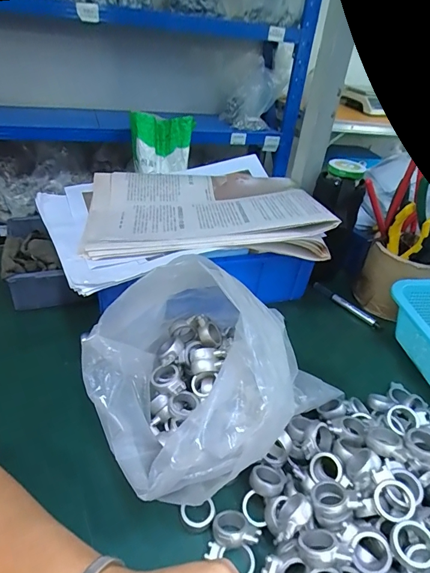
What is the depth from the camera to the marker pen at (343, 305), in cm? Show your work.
Edges: (314, 284), (379, 326)
True size across the line of sight ≈ 10.8 cm
Size in pixels = sqrt((379 - 314)^2 + (326 - 284)^2) = 77 px
Focal length ≈ 380 px
Distance = focal length * true size / size in pixels = 380 * 10.8 / 77 = 53.3 cm
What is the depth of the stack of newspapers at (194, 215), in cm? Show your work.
Edges: (81, 238), (339, 221)
True size across the line of sight ≈ 32.8 cm
Size in pixels = sqrt((339 - 81)^2 + (238 - 221)^2) = 259 px
Distance = focal length * true size / size in pixels = 380 * 32.8 / 259 = 48.1 cm
